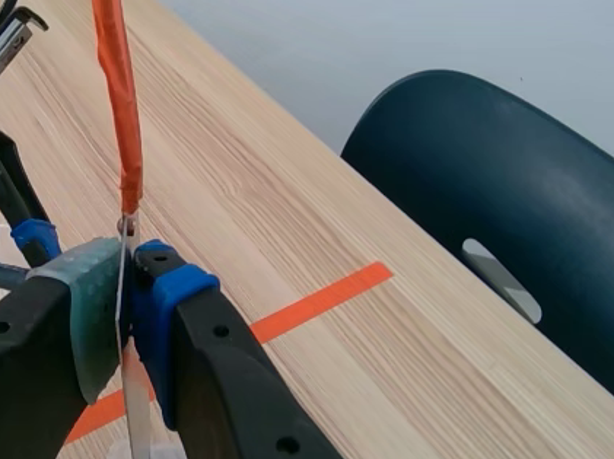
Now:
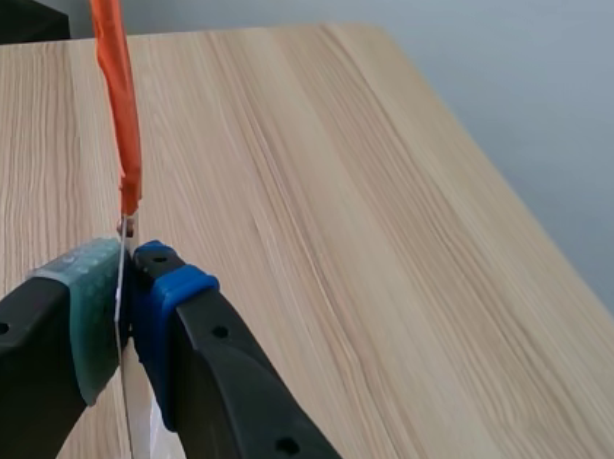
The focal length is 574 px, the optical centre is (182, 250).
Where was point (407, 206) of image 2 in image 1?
[152, 84]
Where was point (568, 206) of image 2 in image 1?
[313, 84]
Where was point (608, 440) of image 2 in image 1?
[297, 185]
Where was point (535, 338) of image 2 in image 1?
[248, 142]
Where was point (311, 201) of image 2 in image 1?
[80, 97]
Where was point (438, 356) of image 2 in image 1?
[182, 168]
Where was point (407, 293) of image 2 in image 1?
[157, 137]
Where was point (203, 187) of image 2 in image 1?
out of view
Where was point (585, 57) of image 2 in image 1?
out of view
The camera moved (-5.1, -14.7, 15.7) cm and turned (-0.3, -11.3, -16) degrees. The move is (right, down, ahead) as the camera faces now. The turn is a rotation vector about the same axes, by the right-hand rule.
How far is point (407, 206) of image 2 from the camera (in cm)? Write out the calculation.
In image 1: (152, 84)
Lens distortion: small
Corrected for the turn = (152, 84) rotated by (0.3, 11.3, 16) degrees = (313, 92)
Shift in y = 92 - 206 = -114 px
Pixels from centre = 92 - 250 = -158 px
Depth = (focal length * move down - pixels from centre * move ahead) / shift = (574 * (-14.7) - (-158) * 15.7) / (-114) = (-8437.8 - (-2480.6)) / (-114) = -5957.2 / (-114) = 52.3 cm
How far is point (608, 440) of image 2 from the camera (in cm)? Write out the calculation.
In image 1: (297, 185)
Lens distortion: too large to triangulate
Depth: about 38.0 cm
